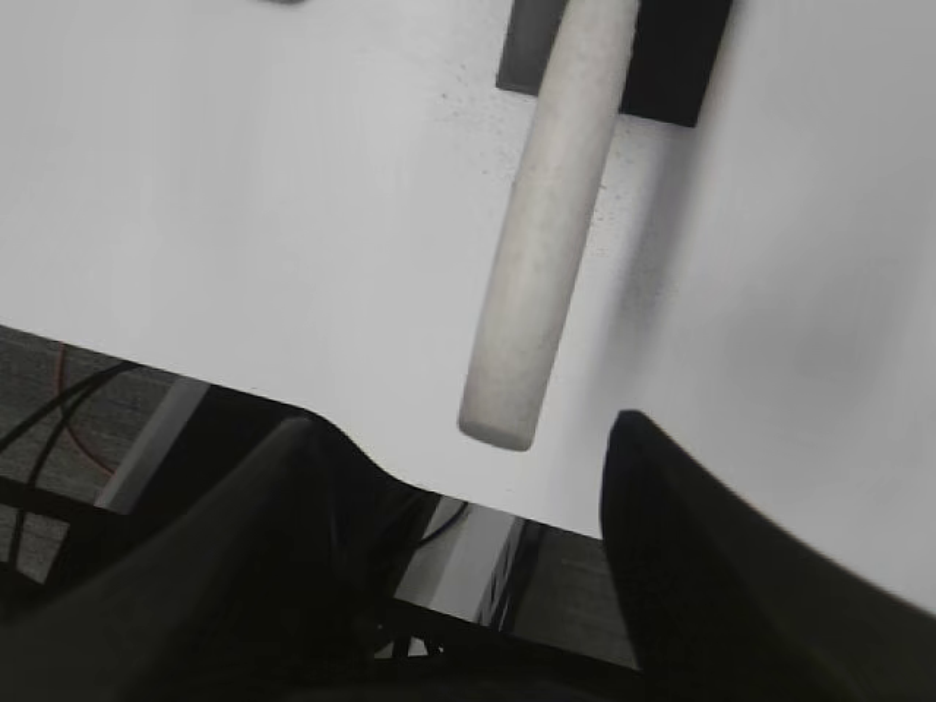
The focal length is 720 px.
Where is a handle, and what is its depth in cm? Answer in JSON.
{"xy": [557, 182], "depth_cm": 14.8}
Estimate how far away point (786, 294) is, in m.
0.29
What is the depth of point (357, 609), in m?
0.43
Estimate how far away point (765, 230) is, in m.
0.28
